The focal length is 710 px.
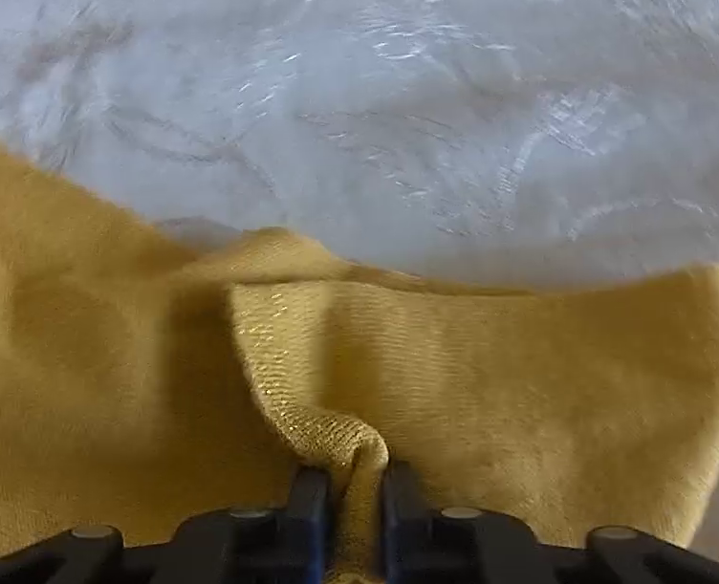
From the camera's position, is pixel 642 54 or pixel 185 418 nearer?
pixel 185 418

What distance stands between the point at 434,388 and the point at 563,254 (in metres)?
0.06

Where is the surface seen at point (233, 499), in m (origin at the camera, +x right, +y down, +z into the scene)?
(-0.026, 0.043, 0.142)

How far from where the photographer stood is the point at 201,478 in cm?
14.7

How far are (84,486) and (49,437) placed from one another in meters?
0.01

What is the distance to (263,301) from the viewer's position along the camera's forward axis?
0.16m

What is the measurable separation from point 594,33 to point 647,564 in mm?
258

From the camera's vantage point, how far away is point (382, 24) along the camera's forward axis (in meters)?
0.25

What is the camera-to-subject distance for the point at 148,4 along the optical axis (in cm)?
23.5

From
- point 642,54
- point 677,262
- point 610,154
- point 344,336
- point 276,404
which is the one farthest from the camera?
point 642,54

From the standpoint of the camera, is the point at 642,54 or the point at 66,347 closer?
the point at 66,347

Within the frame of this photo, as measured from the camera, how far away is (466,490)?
0.14 meters

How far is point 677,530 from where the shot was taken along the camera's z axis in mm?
133

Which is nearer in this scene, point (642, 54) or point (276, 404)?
point (276, 404)

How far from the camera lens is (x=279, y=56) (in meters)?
0.23

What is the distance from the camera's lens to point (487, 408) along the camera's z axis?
150 millimetres

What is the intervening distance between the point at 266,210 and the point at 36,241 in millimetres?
63

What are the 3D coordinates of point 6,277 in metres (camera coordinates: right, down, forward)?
(-0.090, -0.004, 0.166)

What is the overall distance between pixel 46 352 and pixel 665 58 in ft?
0.87

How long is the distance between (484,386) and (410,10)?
17.2cm

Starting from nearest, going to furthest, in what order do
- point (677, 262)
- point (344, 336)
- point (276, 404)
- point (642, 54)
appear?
point (276, 404) < point (344, 336) < point (677, 262) < point (642, 54)

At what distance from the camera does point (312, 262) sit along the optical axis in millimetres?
177

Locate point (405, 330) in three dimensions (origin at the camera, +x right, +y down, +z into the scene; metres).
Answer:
(0.011, 0.009, 0.163)
